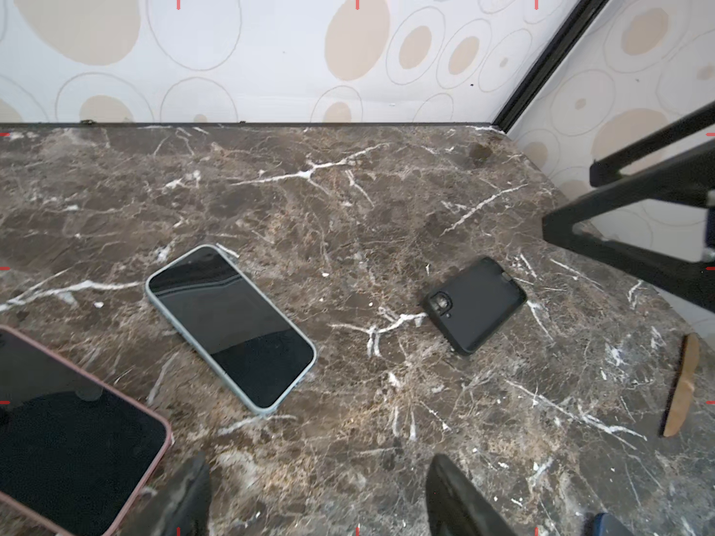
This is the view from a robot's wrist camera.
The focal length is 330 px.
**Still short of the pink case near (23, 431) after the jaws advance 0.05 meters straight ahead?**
yes

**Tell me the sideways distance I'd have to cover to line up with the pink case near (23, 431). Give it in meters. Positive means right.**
-0.184

